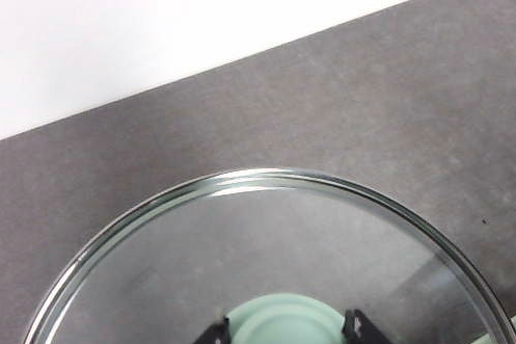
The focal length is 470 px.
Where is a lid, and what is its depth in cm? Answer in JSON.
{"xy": [199, 272], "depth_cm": 38.7}
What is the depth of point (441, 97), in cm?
52.5
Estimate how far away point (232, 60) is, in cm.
52.9
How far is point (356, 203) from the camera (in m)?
0.175
